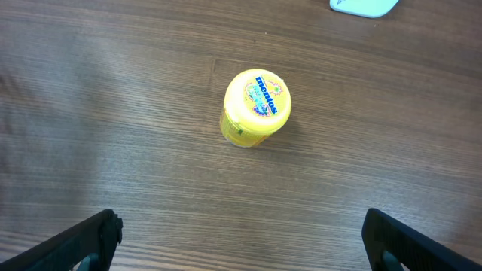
Q: To point the jaws dead-on at the yellow container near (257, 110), how much should they move horizontally and vertically in the tool frame? Use mm. Reply in plain English.
A: Roughly 13 mm right and 5 mm up.
Q: Quick check: fingertips to the yellow container, along the approach axis, how far? Use mm. Reply in plain English.
A: About 113 mm along the axis.
